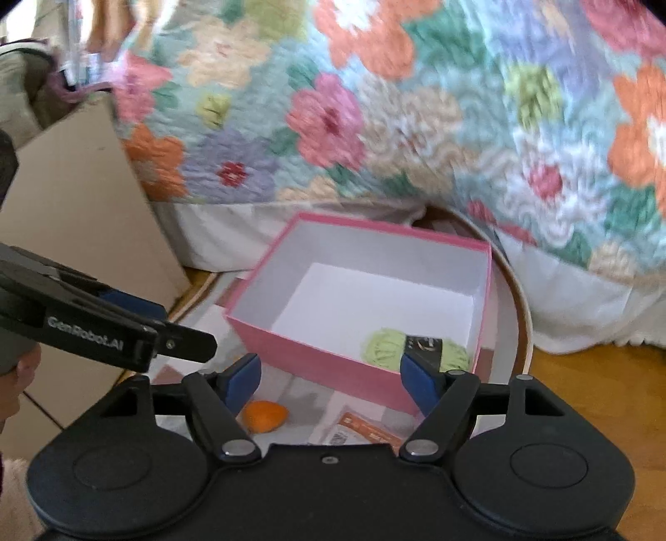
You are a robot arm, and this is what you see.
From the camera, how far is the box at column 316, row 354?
0.310 m
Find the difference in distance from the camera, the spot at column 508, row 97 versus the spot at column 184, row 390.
0.132 m
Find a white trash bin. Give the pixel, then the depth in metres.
Not found
